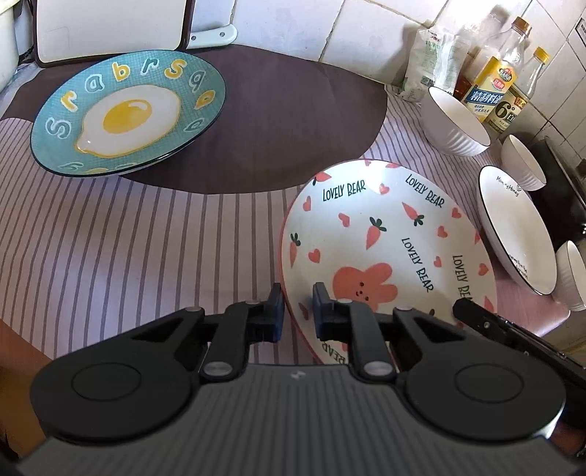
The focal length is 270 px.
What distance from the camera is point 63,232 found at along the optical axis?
0.495ft

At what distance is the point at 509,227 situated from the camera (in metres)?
0.306

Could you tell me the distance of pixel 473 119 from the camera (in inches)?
13.19

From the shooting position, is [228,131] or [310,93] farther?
[310,93]

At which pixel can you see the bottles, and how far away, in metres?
(502, 81), 0.315 metres

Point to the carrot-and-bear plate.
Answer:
(388,234)

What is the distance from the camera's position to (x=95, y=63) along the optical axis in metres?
0.253

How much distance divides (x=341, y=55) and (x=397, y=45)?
0.096 metres

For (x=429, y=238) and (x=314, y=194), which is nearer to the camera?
(x=314, y=194)

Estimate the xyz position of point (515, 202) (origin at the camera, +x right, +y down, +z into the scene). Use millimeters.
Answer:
(350, -40, 330)

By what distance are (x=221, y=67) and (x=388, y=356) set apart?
34.7 cm

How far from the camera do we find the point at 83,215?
16.3cm

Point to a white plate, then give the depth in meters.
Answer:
[516, 227], 0.312 meters

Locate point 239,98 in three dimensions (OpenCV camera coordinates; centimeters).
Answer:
(-6.1, -14.0, 27.0)

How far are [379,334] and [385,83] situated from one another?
46.4cm

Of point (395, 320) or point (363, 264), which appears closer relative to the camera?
point (395, 320)

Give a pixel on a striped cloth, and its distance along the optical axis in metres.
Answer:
(110, 234), 0.164 metres

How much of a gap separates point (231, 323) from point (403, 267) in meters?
0.165

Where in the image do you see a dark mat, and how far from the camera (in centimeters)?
(293,121), 27.4 centimeters

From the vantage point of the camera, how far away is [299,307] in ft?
0.481

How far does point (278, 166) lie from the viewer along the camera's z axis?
236mm

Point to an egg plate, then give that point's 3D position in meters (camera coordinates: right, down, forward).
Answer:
(128, 110), at (-0.164, -0.115, 0.215)

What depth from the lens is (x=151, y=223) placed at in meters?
0.178
